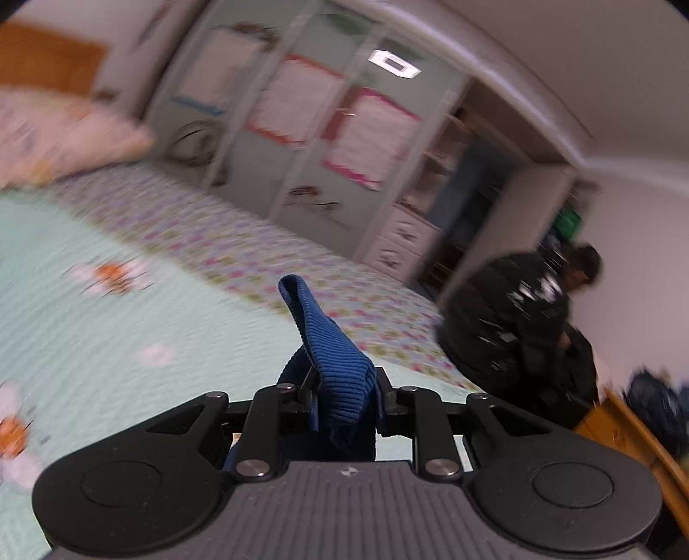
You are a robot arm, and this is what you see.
Prompt: Compute the norm of the vector from the bed seen at (107, 327) to the spot at pixel (344, 37). (in feet) No need to be exact. Just the number.
Response: 8

Prompt: please estimate depth for the spot at pixel (550, 327)
(in feet) No need to be exact. Just the number.
Response: 3

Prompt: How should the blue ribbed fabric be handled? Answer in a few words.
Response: Grip it gently, without snagging it.

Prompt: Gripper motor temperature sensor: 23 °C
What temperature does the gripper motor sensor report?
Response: The gripper motor sensor reports 23 °C.

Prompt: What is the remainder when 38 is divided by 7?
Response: The remainder is 3.

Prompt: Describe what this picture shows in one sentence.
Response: A black gripper holds a piece of blue ribbed fabric over a bed with a pale green floral cover, in a bedroom with a wardrobe and dark clothing piled to the right.

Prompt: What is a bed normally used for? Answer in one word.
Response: Sleeping

